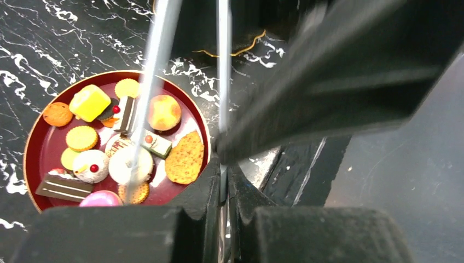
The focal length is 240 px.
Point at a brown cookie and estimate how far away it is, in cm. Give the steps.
Pixel: (57, 114)
Opposite edges: (51, 103), (63, 125)
Span in the image = sqrt((63 - 51)^2 + (125 - 103)^2) = 25 px
Real span ≈ 4.1 cm
Distance from the camera = focal length * real span / span in the image = 240 * 4.1 / 25 = 39.4 cm
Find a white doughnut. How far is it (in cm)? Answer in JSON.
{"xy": [121, 159], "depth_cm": 38.7}
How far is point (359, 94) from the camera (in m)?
0.083
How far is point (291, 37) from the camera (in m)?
0.142
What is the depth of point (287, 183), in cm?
45.9
